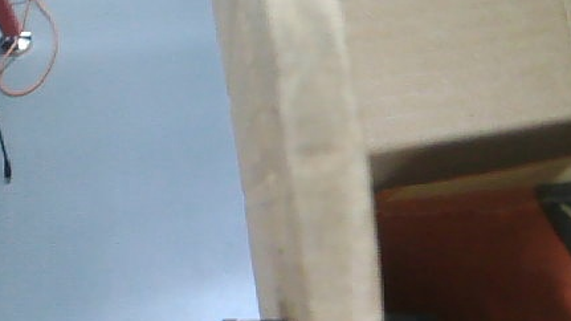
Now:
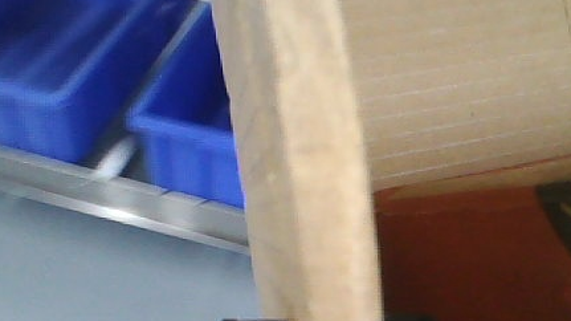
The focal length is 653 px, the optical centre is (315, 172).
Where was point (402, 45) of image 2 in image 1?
[402, 47]
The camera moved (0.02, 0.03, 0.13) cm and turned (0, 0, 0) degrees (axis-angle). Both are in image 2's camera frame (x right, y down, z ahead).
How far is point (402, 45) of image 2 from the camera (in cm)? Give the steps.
In image 1: (402, 47)
Lens distortion: small
With the camera's turn undone = (402, 47) rotated by (0, 0, 0) degrees = (402, 47)
Shift in y = 47 - 45 = 2 px, too small to triangulate
Depth ≈ 27.5 cm
